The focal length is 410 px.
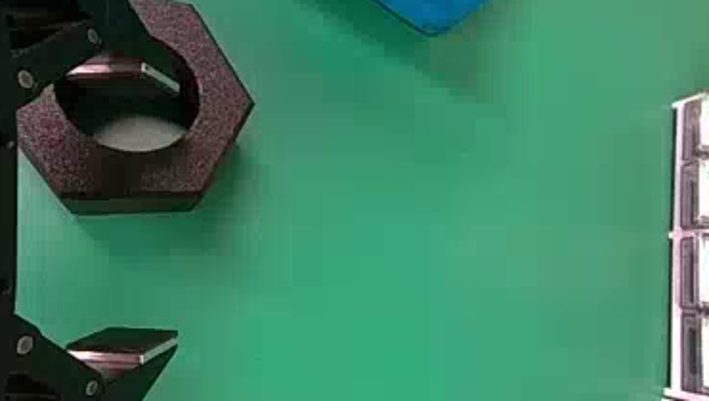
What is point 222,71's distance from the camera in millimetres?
199

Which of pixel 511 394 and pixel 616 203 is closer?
pixel 511 394

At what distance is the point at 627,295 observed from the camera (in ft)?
1.251

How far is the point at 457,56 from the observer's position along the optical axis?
1.059ft

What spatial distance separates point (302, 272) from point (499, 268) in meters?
0.158

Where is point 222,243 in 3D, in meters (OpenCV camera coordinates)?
(-0.070, 0.023, 0.221)

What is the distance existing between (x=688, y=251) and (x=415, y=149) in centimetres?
33.1

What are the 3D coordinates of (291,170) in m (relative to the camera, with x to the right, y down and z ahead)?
(-0.037, -0.017, 0.246)

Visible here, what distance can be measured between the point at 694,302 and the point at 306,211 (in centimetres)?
39.3

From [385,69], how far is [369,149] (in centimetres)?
6.1

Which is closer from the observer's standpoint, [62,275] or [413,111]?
[62,275]

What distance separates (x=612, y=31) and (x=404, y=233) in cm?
35.4

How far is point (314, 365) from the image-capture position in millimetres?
233

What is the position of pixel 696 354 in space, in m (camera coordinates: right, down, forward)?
(0.320, 0.144, 0.371)

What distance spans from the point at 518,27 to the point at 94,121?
335 millimetres

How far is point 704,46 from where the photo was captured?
538mm

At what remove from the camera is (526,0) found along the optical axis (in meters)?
0.375

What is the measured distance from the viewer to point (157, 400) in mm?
195

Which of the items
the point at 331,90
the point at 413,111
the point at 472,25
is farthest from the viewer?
the point at 472,25

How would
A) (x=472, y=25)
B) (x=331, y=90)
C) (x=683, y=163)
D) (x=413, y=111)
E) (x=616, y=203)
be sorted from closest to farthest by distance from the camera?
(x=331, y=90), (x=413, y=111), (x=472, y=25), (x=616, y=203), (x=683, y=163)

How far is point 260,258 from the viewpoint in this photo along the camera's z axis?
0.229 meters

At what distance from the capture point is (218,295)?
0.709 feet

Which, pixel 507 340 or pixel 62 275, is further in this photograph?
pixel 507 340
